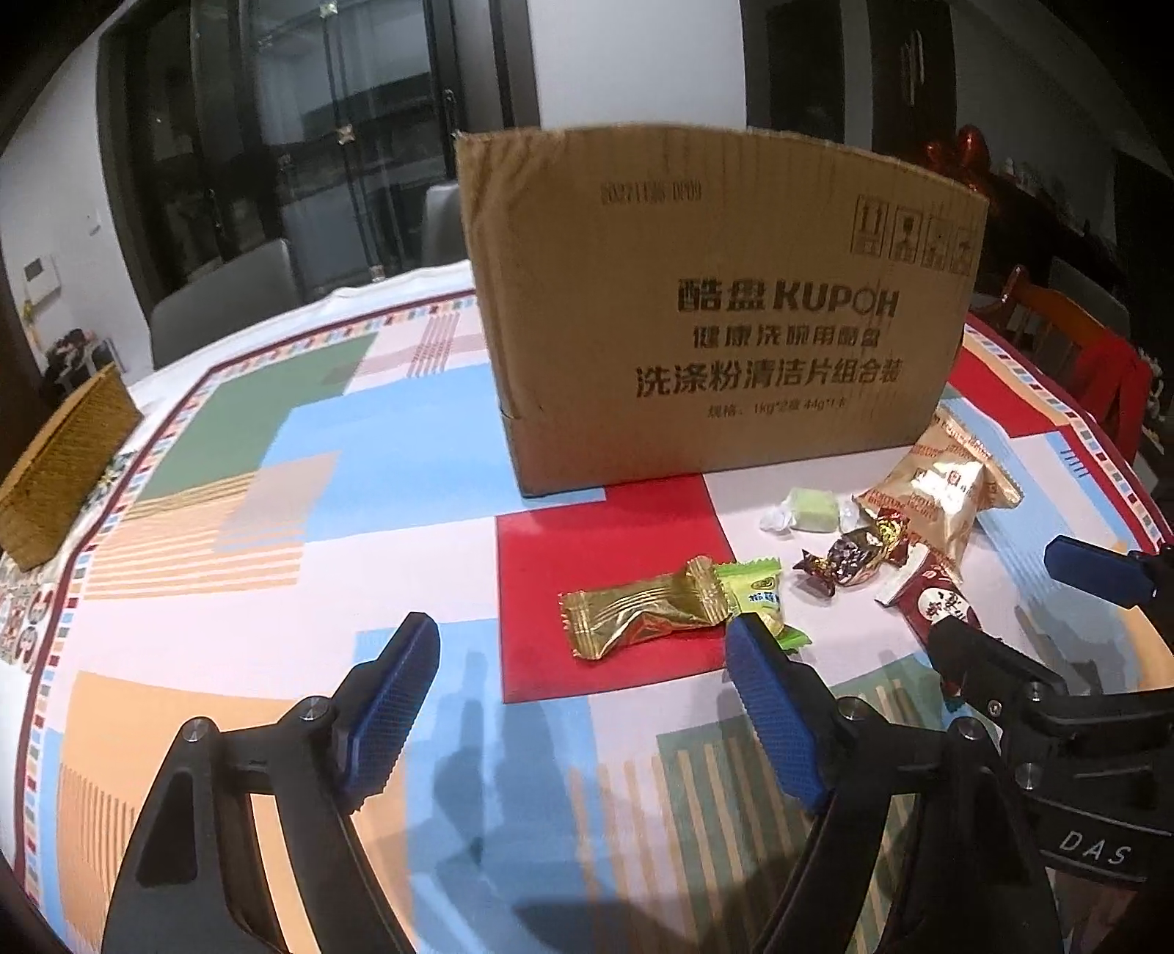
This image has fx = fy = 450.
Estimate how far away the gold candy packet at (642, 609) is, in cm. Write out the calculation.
True span ~ 5.8 cm
Endpoints: (566, 631), (721, 587)
Apparent span = sqrt((721 - 566)**2 + (631 - 587)**2) = 161 px
Distance from the camera = focal length * true span / apparent span = 450 * 5.8 / 161 = 16.2 cm
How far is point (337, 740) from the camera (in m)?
0.065
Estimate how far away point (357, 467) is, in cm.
23.6
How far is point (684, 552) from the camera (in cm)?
18.0
